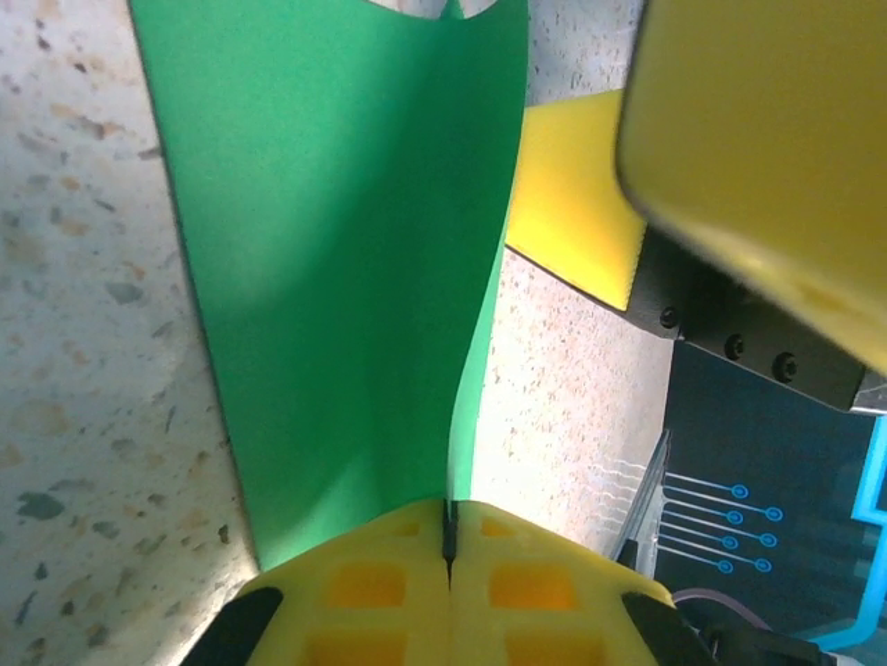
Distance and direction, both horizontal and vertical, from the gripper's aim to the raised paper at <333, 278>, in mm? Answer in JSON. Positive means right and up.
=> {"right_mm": -21, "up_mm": 37}
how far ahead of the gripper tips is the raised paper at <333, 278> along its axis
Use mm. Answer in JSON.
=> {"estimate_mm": 23}
